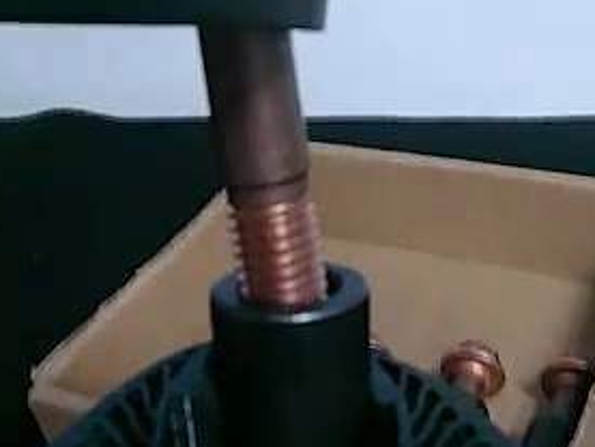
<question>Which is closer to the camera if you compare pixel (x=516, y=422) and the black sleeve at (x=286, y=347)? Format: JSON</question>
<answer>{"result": "black sleeve at (x=286, y=347)"}</answer>
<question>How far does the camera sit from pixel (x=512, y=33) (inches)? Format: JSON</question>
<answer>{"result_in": 17.4}</answer>
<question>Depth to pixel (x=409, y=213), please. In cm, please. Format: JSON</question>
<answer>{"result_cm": 37.0}</answer>
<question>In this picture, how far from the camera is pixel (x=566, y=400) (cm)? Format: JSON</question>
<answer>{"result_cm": 28.8}</answer>
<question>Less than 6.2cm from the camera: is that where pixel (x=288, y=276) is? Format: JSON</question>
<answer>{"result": false}</answer>
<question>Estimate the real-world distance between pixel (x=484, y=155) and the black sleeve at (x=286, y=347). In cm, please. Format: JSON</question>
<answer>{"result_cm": 34.6}</answer>
